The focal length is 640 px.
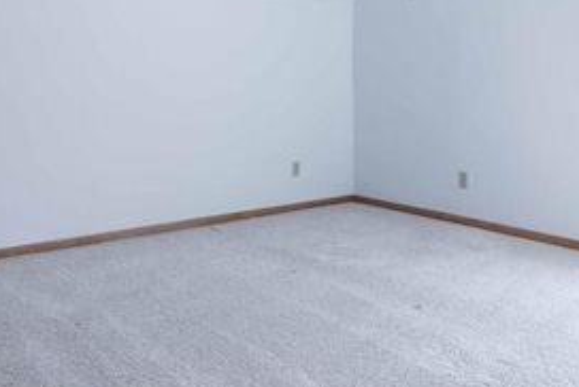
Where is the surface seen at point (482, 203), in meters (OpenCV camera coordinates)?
(1.32, 0.04, 4.53)

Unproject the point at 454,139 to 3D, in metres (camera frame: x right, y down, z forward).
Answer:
(1.18, -0.41, 4.63)

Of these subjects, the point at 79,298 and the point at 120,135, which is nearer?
the point at 79,298

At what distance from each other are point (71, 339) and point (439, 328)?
152 cm

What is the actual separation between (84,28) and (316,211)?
225cm

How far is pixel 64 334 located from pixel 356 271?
158cm

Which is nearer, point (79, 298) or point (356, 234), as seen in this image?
point (79, 298)

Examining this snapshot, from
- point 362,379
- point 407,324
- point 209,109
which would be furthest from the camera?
point 209,109

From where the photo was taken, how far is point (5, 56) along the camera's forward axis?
3.56 m

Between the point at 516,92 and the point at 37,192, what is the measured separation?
10.2ft

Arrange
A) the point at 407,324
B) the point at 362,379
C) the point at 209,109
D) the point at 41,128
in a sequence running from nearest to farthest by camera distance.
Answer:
the point at 362,379
the point at 407,324
the point at 41,128
the point at 209,109

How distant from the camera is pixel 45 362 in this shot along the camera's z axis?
245cm

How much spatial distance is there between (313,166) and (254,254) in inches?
57.7

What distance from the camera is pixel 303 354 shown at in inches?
102

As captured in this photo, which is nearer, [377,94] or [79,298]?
[79,298]

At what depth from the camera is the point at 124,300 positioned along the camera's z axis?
3104mm

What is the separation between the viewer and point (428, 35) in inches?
184

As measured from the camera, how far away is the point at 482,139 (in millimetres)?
4469

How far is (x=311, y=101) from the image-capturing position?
509 cm

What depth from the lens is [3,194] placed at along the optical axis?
12.1ft

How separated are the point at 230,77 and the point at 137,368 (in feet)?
8.52

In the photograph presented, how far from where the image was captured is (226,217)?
471cm

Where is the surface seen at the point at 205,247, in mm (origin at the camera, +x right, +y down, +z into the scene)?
(-525, 314, 4030)
